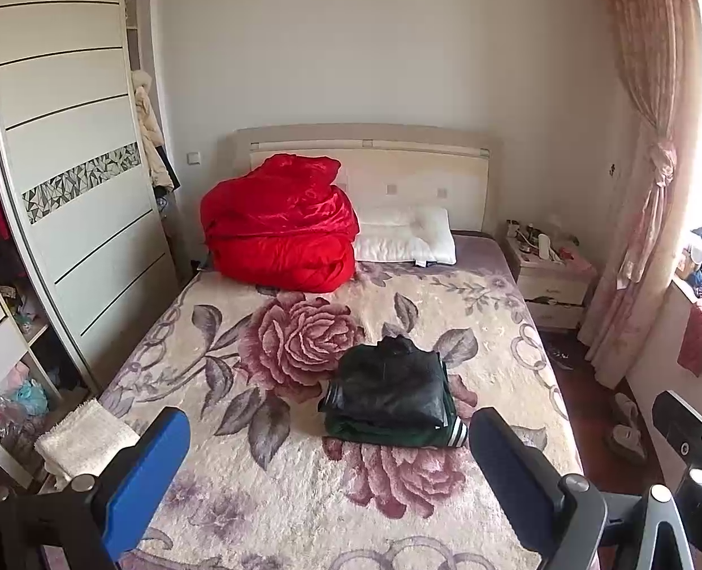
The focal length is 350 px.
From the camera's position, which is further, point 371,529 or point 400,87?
point 400,87

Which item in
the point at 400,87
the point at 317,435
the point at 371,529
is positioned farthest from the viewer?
the point at 400,87

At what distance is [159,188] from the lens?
1.792m

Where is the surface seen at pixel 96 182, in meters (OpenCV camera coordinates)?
(-1.187, -0.510, 1.266)

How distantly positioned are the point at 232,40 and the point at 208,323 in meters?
1.549

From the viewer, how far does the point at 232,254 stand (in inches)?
49.68

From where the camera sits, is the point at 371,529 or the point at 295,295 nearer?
the point at 371,529

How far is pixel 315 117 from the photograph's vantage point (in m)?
1.704

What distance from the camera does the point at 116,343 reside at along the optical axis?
4.849ft

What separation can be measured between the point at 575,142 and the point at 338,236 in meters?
1.513

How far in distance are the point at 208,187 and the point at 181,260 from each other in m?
0.539

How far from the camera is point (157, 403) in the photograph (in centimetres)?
83.9

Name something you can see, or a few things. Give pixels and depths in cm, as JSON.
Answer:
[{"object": "black jacket", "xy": [390, 382], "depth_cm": 79.4}, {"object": "red quilt", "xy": [280, 223], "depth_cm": 125.8}, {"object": "rose-patterned blanket", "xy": [269, 489], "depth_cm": 64.8}, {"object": "dark green garment", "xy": [382, 433], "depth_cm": 75.1}, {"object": "white pillow", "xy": [407, 238], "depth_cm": 161.4}]

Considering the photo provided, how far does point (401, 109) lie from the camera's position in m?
1.639

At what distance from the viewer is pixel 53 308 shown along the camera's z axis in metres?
1.078

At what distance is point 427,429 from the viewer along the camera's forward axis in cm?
73.3

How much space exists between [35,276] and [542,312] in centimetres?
246.1

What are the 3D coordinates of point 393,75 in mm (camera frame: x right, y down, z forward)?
(235, -1087, 1552)
